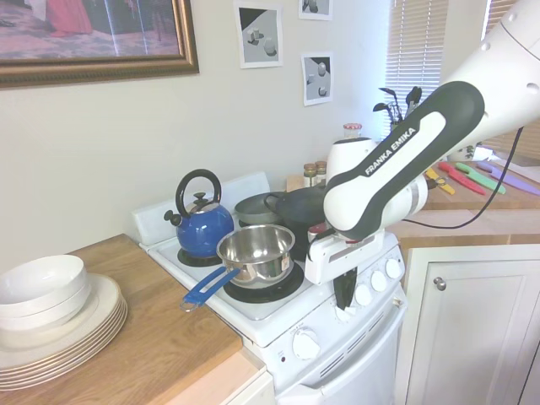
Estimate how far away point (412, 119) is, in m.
0.384
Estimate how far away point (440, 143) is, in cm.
36.5
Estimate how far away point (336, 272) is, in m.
0.620
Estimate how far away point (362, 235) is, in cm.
46.8
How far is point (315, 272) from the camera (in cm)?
59.0
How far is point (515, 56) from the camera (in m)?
0.326
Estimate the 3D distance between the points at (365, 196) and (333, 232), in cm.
18.1
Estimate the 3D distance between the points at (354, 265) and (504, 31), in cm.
44.1
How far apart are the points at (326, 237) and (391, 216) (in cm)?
15.4
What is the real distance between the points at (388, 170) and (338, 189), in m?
0.078
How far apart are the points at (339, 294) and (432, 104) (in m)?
0.433
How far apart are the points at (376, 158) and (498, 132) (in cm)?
13.2
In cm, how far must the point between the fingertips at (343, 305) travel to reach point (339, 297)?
3.0
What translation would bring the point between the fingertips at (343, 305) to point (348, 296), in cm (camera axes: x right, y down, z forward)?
0.7, -2.4, -1.7
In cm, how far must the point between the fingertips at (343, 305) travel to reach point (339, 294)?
3.7
